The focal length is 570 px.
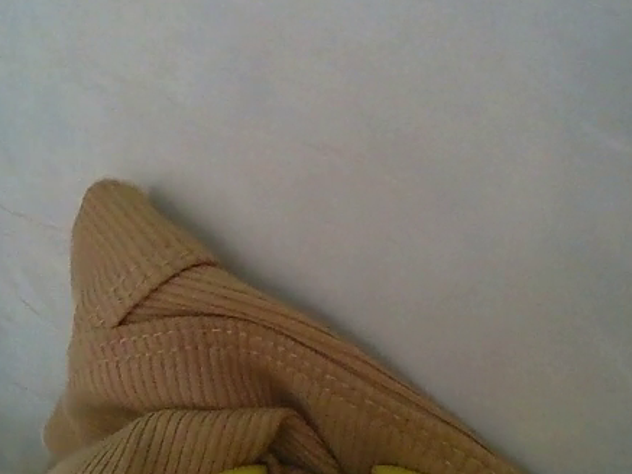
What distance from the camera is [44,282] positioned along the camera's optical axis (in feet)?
0.433

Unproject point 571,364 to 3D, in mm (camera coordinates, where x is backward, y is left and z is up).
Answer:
(-71, -32, -16)

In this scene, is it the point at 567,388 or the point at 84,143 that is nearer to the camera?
the point at 567,388

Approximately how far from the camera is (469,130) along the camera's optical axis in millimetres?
73

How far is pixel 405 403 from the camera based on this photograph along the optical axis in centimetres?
8.2

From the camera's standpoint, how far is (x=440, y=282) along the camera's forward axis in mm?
78

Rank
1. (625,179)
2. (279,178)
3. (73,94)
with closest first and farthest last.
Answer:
(625,179)
(279,178)
(73,94)

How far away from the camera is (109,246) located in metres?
0.099

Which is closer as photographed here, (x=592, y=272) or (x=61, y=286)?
(x=592, y=272)

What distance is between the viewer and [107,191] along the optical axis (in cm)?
10.5

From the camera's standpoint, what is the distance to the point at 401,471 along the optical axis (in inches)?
3.24

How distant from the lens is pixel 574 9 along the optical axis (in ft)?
0.211

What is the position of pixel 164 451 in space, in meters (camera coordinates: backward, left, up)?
(-0.085, 0.023, -0.033)

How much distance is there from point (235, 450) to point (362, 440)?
19mm

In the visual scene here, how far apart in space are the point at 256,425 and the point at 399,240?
35mm

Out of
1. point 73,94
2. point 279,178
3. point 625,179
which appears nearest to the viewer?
point 625,179

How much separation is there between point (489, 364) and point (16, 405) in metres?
0.134

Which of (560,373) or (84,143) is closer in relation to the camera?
(560,373)

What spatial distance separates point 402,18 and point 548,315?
0.042 m

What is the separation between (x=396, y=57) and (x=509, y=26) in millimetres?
15

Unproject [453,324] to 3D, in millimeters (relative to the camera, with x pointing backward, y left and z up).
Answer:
(-78, -19, -12)

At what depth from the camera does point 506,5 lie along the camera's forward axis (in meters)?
0.068

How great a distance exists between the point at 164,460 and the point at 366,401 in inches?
1.28
